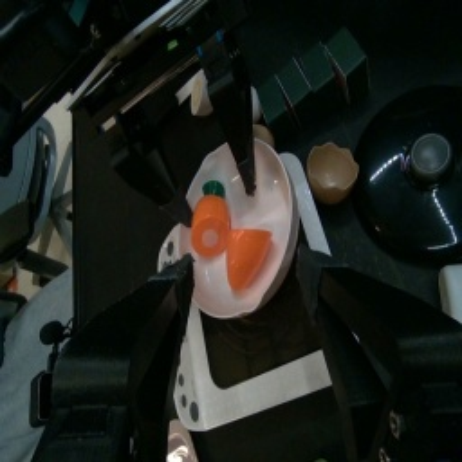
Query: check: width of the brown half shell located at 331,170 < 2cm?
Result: No.
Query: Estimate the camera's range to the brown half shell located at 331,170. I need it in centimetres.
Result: 21.2
